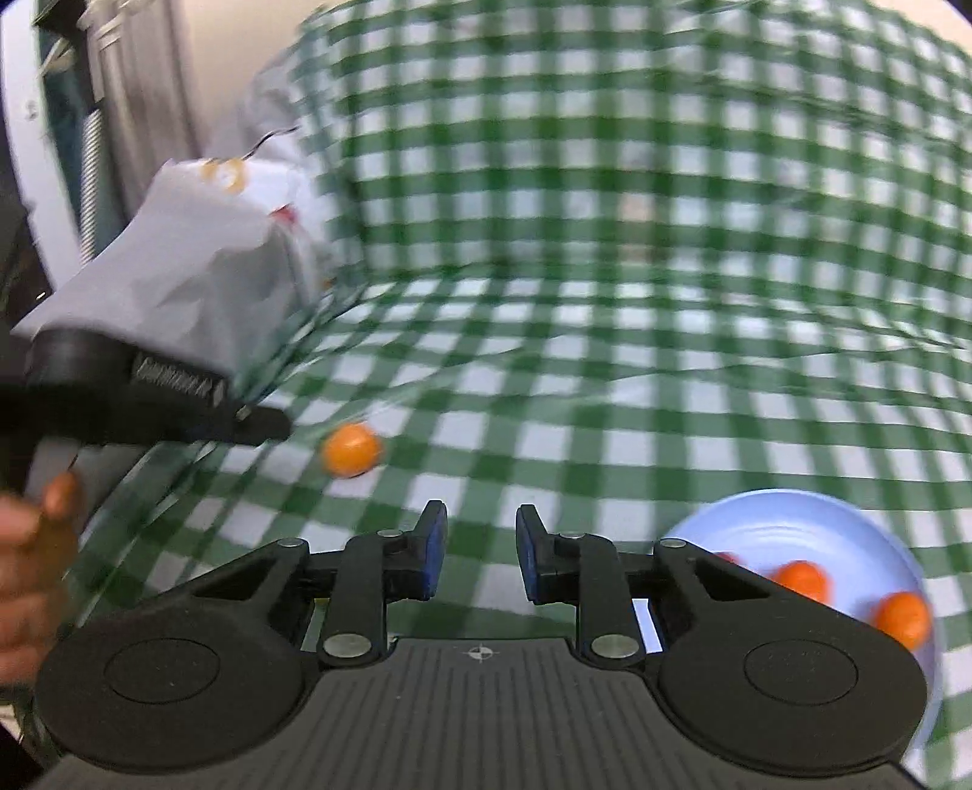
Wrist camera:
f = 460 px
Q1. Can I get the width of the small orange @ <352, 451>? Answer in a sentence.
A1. A gripper closing on the small orange @ <352, 451> needs an opening of about 4.2 centimeters.

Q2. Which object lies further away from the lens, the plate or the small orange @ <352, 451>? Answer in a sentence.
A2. Between the plate and the small orange @ <352, 451>, the greater distance from the camera belongs to the small orange.

